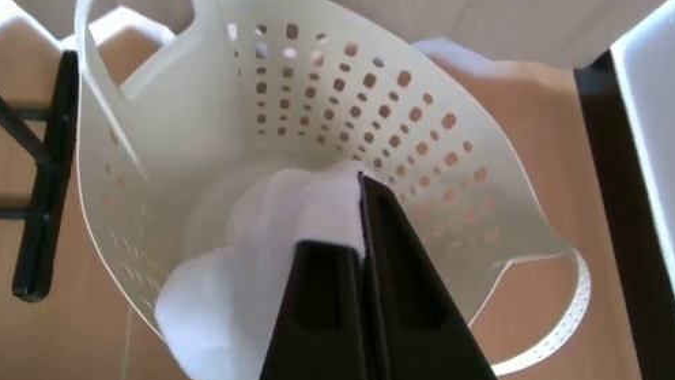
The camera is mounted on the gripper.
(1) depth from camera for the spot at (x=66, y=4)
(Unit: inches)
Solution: 28.0 inches
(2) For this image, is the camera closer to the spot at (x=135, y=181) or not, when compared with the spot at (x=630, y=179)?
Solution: Yes
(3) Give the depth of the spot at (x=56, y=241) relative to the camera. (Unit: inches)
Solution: 25.0 inches
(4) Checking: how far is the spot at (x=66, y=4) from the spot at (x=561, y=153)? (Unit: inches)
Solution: 36.3 inches
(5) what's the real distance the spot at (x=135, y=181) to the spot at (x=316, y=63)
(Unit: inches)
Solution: 10.1 inches
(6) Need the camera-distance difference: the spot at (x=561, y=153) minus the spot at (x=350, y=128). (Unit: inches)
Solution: 9.6 inches
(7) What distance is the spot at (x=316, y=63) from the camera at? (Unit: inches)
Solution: 21.9 inches
